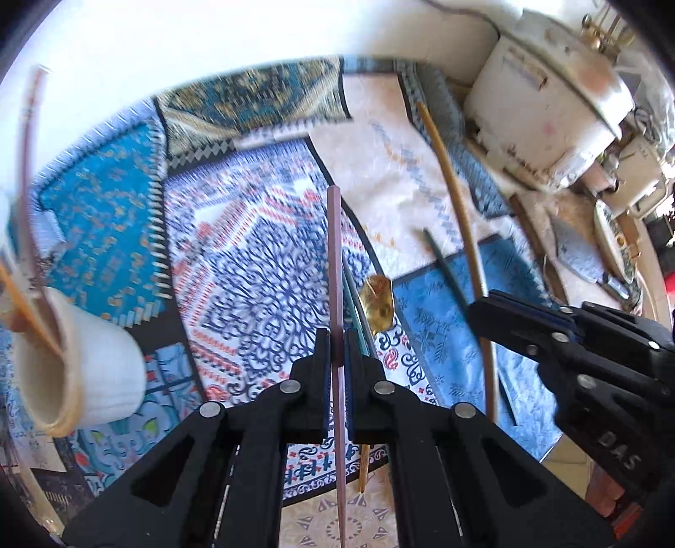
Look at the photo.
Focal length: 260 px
the spot at 222,414 depth estimate: 6 cm
the spot at 222,446 depth estimate: 6 cm
direct distance the spot at 427,351–the spot at 269,377: 13 cm
distance camera to the spot at 427,351: 21 cm
range to the spot at 354,420: 7 cm
Euclidean distance the spot at 222,414 to the spot at 222,446: 1 cm
the spot at 464,297 z distance from camera: 23 cm
the spot at 280,304 distance from lens: 20 cm
